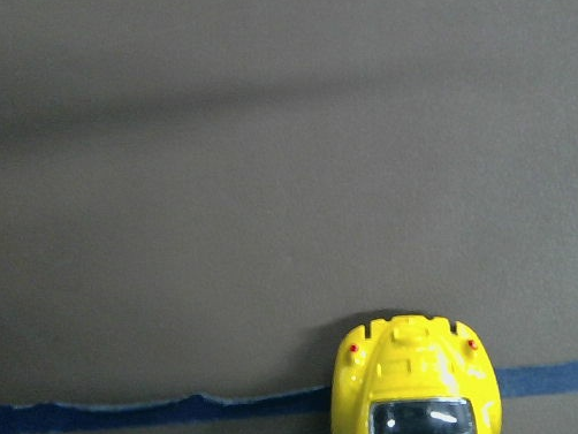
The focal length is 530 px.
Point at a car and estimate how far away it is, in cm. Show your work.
Position in the image: (416, 408)
Endpoints: (332, 403), (500, 403)
Span in pixels = 500 - 332 = 168 px
Real span ≈ 4.5 cm
Depth = focal length × real span / span in pixels = 530 × 4.5 / 168 = 14.2 cm
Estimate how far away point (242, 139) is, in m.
0.165
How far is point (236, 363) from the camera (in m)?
0.166
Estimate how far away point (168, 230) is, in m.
0.165
